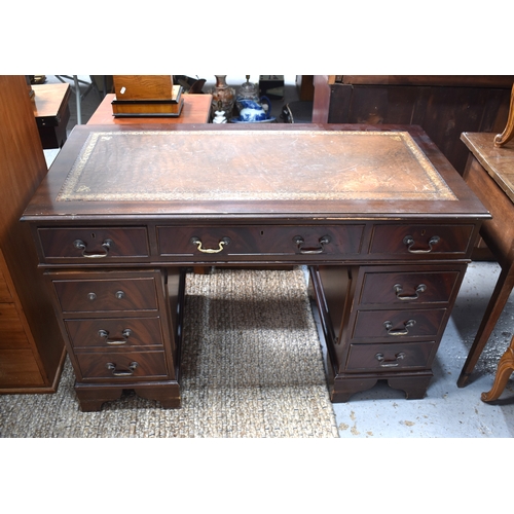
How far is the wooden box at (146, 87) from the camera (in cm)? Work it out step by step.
Edge pixels: (114, 86), (172, 86)
Physical size ≈ 24.9 cm
Size in the image = 172 - 114 = 58 px
Focal length ≈ 490 px
Depth = focal length * physical size / size in the image = 490 * 24.9 / 58 = 210.4 cm
